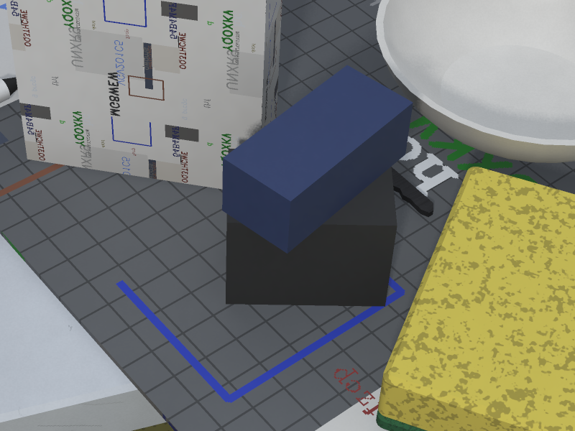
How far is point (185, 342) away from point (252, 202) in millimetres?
62

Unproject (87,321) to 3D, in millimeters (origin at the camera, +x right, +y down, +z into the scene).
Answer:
(-71, 38, 473)

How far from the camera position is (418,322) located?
443mm

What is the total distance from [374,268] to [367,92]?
6.2 centimetres

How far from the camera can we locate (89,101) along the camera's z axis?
19.64 inches

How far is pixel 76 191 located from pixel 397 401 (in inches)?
6.34

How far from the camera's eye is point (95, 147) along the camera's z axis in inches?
20.31

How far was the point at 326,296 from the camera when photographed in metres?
0.48

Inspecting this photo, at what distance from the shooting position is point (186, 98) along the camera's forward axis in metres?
0.49

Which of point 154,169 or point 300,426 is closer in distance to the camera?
point 300,426

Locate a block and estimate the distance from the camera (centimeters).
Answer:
(315, 157), 43.8 centimeters

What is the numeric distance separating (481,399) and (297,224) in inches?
3.21

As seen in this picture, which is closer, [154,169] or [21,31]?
[21,31]

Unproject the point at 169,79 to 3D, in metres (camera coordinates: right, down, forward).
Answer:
(-0.043, -0.050, 0.484)

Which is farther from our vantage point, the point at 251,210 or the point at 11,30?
the point at 11,30

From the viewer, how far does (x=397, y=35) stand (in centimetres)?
55.4

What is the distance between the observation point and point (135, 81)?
48.8 centimetres

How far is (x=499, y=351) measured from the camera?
436mm
